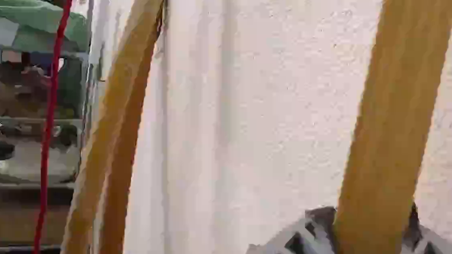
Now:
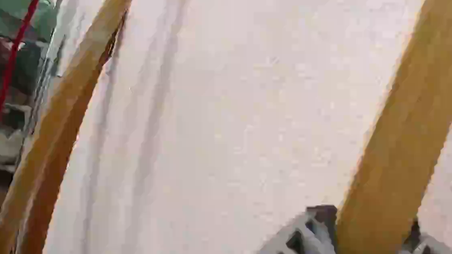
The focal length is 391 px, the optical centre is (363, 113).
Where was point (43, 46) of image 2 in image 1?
[83, 57]
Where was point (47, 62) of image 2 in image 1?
[91, 68]
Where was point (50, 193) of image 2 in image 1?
[121, 183]
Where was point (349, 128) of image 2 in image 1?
out of view
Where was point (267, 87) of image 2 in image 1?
out of view
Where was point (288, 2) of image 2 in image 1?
out of view
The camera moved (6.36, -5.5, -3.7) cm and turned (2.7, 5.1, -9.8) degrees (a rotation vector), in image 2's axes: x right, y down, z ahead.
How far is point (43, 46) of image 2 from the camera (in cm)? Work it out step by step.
Match in image 1: (83, 57)
Lens distortion: too large to triangulate
Depth by eye ≈ 91.9 cm
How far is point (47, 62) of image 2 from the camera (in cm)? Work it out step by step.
Match in image 1: (91, 68)
Lens distortion: too large to triangulate
Depth by eye ≈ 83.0 cm
